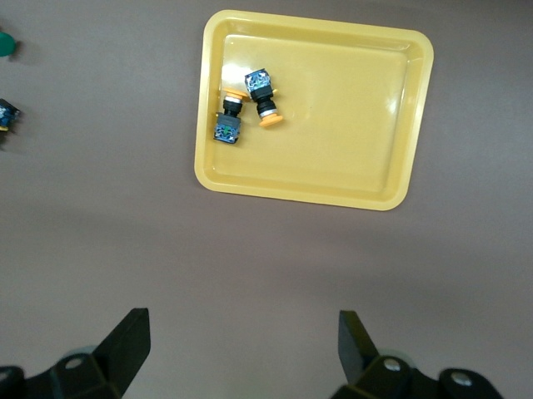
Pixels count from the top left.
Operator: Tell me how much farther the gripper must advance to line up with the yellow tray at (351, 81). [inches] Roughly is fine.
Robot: 14
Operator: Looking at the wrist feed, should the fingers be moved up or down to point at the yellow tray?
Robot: up
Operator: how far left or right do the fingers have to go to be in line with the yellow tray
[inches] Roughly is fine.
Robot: right by 6
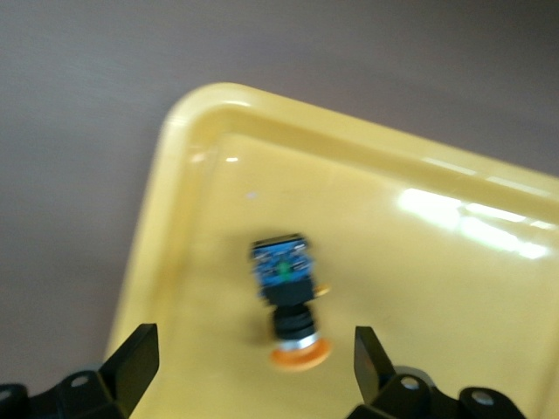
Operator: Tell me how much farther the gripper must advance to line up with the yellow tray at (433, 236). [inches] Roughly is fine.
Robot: 3
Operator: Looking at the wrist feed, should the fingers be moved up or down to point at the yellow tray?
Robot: up
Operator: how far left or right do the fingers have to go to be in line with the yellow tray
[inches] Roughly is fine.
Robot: right by 5
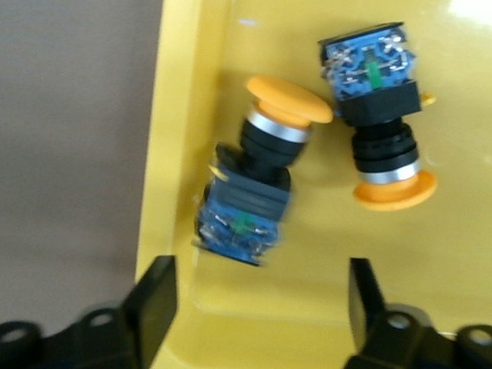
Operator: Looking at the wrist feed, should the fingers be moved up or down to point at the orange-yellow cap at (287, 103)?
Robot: up
